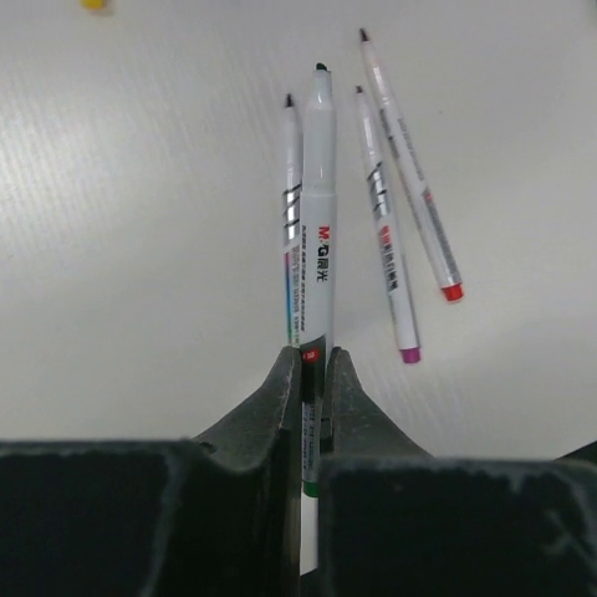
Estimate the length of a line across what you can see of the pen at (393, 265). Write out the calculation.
Real size ≈ 13.0 cm
Edges: (361, 88), (411, 362)
Apparent size = √((411 − 361)² + (362 − 88)²) = 279 px
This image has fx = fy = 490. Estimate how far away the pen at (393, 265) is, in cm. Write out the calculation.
Depth = focal length × real size / apparent size = 490 × 13.0 / 279 = 22.8 cm
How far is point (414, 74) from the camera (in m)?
0.235
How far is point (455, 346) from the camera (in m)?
0.245
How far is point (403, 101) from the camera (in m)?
0.234
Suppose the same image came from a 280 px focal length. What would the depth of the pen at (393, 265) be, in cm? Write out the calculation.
Depth = focal length × real size / apparent size = 280 × 13.0 / 279 = 13.0 cm
